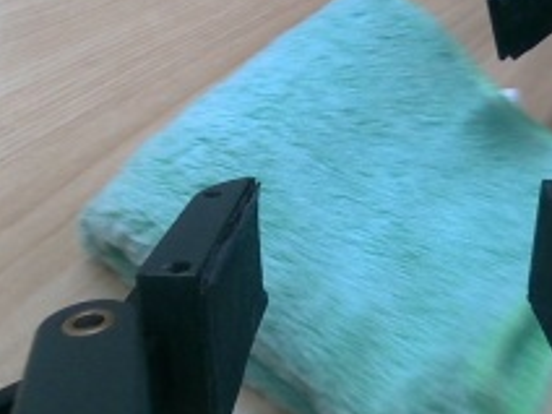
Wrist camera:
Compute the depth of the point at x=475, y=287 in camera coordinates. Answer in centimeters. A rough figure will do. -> 15 cm.
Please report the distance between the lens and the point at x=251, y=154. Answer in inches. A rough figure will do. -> 6 in.
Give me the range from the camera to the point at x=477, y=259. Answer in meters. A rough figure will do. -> 0.16 m.
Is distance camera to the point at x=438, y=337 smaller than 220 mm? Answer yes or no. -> Yes.
